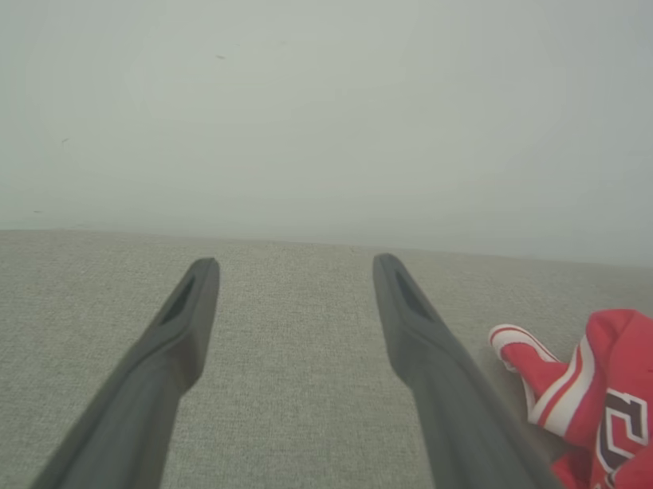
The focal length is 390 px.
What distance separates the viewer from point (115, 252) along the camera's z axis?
36.5 cm

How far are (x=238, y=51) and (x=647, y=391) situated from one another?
1.591ft

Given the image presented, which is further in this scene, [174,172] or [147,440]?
[174,172]

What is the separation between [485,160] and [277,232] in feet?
1.035

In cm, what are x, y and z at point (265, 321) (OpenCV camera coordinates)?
(-4.6, 5.8, 29.4)

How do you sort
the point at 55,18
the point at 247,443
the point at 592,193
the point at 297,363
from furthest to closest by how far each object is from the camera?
the point at 592,193, the point at 55,18, the point at 297,363, the point at 247,443

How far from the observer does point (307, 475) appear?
0.198 metres

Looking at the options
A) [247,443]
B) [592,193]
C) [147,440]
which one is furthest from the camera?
[592,193]

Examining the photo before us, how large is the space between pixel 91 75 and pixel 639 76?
713 mm

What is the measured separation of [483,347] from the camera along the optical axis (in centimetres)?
29.3

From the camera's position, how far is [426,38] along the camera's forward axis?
0.474m

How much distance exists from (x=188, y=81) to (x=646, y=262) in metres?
0.788

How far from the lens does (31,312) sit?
276 mm

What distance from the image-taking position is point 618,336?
203 millimetres

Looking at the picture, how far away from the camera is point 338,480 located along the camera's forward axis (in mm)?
198

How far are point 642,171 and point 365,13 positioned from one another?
48.1 centimetres

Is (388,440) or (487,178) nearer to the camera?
(388,440)

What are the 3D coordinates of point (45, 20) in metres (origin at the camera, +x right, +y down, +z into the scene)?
(-0.326, -0.261, 0.425)

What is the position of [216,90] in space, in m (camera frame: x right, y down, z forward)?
(-0.138, -0.193, 0.481)

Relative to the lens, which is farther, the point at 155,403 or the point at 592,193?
the point at 592,193

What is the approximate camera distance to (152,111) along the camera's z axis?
48.6 centimetres

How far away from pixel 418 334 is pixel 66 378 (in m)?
0.241

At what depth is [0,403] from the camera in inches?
8.28
